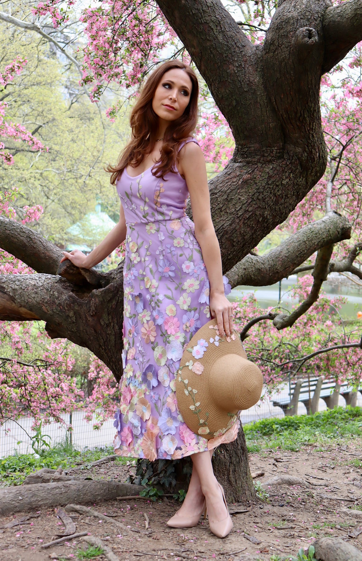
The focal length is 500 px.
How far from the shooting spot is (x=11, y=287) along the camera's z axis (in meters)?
2.33

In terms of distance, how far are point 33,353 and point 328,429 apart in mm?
5034

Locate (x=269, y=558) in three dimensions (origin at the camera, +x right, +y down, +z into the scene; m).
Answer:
(0.29, 0.93, 1.66)

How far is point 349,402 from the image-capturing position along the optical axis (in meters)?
9.23

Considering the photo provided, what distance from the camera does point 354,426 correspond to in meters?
5.33

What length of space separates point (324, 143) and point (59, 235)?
1475 centimetres

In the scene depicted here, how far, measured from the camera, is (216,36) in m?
2.07

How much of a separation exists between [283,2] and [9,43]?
513 inches

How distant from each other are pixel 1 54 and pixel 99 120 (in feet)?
14.6

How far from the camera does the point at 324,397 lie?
960 centimetres

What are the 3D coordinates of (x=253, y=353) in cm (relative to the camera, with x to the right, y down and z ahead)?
(95, 95, 650)

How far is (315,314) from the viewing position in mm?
7051

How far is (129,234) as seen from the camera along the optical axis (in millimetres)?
2070

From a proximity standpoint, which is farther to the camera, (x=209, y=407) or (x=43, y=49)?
(x=43, y=49)

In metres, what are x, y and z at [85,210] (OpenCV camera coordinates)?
(-3.23, -2.36, 16.89)

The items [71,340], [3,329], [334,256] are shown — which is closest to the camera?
[71,340]

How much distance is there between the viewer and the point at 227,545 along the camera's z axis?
69.1 inches

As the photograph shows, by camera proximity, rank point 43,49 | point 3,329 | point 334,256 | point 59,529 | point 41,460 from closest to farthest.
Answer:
point 59,529
point 41,460
point 3,329
point 334,256
point 43,49

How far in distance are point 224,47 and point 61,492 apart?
1964mm

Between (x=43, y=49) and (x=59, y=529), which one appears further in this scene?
(x=43, y=49)

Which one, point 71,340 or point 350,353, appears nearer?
point 71,340

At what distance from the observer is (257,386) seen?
1.84 metres

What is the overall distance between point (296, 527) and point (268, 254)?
171cm
